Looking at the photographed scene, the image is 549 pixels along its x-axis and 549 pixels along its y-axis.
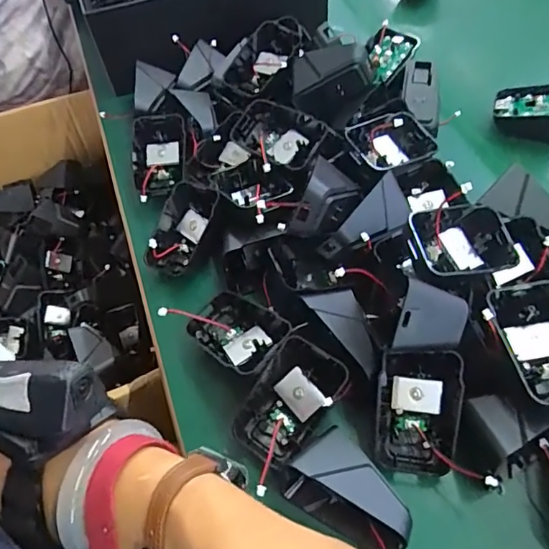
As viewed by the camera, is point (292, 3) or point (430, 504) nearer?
point (430, 504)

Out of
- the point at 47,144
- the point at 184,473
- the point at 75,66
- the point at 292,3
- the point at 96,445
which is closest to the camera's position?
the point at 184,473

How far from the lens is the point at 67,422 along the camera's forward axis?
224 mm

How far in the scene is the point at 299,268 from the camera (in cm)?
34.9

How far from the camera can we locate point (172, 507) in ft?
0.658

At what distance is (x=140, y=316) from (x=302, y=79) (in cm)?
27.5

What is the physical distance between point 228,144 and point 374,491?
0.288 metres

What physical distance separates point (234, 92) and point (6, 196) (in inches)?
16.42

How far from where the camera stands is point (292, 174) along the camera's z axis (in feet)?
1.181

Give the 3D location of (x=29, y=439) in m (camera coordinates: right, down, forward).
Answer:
(-0.112, 0.076, 0.230)

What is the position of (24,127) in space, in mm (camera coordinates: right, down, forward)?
(-325, -191, 651)

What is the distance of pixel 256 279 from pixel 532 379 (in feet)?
0.619

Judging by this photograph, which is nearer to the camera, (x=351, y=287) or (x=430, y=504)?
(x=430, y=504)

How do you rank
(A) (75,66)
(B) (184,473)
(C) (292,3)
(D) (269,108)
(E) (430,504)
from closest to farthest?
(B) (184,473), (E) (430,504), (D) (269,108), (C) (292,3), (A) (75,66)

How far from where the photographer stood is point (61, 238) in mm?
578

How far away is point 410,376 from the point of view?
11.33 inches

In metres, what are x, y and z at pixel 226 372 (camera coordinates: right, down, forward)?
(-0.032, 0.066, 0.339)

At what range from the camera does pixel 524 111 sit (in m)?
0.434

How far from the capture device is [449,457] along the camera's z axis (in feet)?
0.905

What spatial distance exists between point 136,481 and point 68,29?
82.0cm

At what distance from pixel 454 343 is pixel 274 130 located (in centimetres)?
21.3

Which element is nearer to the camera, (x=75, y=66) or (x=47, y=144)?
(x=47, y=144)

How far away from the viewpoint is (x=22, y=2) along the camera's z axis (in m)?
0.777
